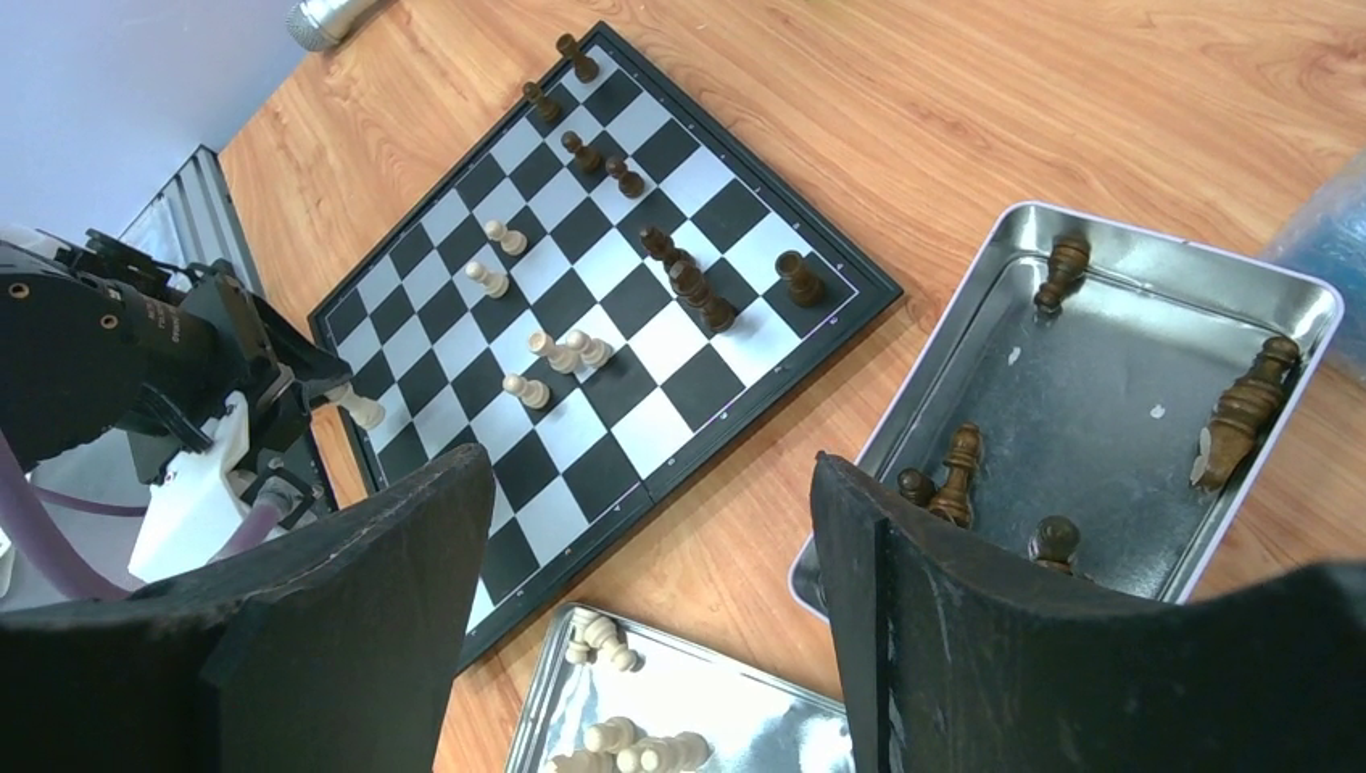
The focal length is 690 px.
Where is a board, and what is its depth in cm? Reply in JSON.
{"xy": [595, 454], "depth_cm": 37.1}
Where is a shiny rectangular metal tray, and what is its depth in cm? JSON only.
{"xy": [1088, 387], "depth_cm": 29.2}
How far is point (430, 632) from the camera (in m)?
0.112
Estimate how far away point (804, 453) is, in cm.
34.1
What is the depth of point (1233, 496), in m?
0.244
